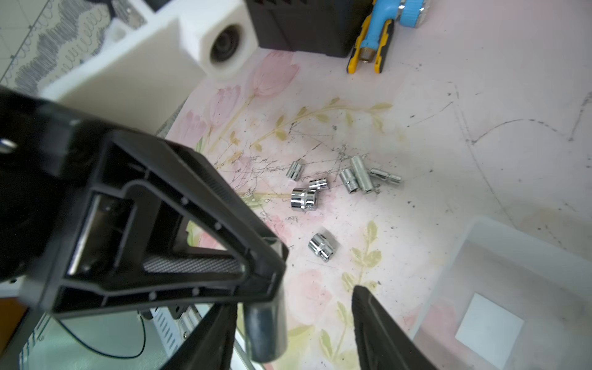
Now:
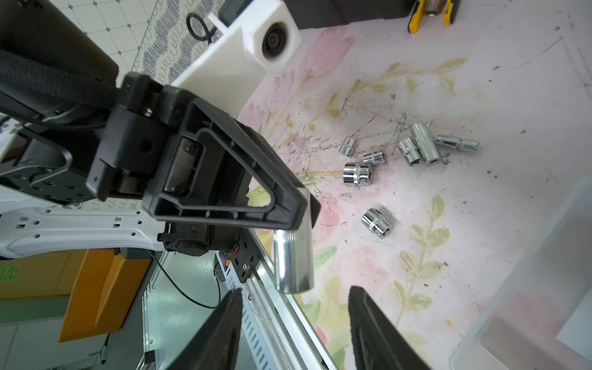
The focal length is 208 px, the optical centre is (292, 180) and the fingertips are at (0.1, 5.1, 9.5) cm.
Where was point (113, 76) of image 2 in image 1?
out of view
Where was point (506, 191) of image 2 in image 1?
[420, 219]
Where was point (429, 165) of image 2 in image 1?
[365, 193]
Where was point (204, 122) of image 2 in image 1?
[134, 166]
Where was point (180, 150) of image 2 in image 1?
[95, 212]
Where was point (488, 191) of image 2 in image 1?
[409, 218]
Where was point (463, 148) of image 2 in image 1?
[390, 181]
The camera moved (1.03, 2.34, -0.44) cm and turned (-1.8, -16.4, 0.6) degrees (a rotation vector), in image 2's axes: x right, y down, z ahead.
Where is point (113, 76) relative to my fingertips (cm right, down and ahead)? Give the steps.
Same point in image 1: out of view, so can't triangulate
Depth ≈ 14.5 cm
Right of the camera ≈ -12.6 cm
Down from the camera ≈ -6.8 cm
Offset = (right, down, depth) − fingertips = (-12.6, -6.8, 14.5) − (0.1, 5.1, 9.5) = (-12.7, -11.9, 5.0) cm
Between the fingers? no
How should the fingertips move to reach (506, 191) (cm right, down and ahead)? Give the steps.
Same point in image 1: (420, 219)
Lens distortion: small, but non-square pixels can throw off triangulation
Depth ≈ 19.4 cm
Right of the camera = (x − centre x) × depth / focal length = (506 − 292) × 19.4 / 208 = 20.0 cm
Down from the camera = (y − centre y) × depth / focal length = (191 − 180) × 19.4 / 208 = 1.0 cm
Offset = (right, down, depth) − fingertips = (20.0, 1.0, 19.4) − (0.1, 5.1, 9.5) = (19.9, -4.1, 9.9) cm
Between the fingers? no
